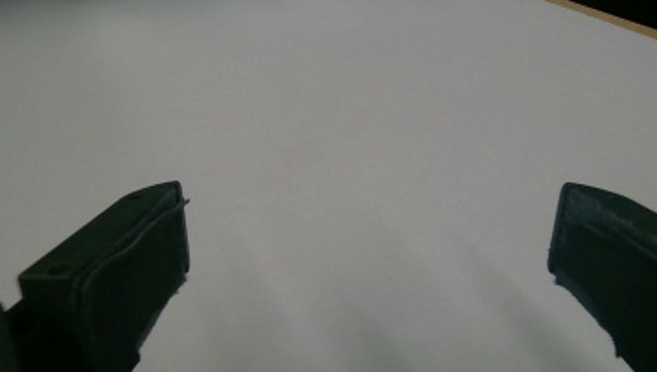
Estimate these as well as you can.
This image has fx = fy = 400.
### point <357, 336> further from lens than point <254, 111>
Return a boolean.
false

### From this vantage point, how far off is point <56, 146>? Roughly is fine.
approx. 8 inches

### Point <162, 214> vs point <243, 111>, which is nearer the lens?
point <162, 214>

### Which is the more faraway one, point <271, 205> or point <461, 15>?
point <461, 15>

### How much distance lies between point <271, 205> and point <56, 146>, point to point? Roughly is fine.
approx. 5 inches

